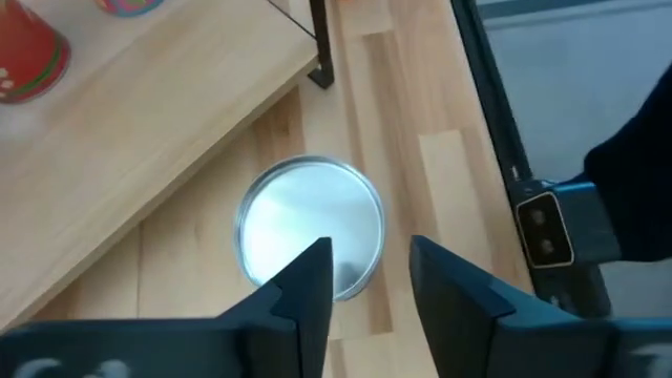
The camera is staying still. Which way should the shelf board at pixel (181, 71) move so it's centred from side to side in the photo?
Right.
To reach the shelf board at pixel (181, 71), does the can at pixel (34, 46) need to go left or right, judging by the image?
Right.
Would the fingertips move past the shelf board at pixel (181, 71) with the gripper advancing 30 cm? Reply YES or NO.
YES.
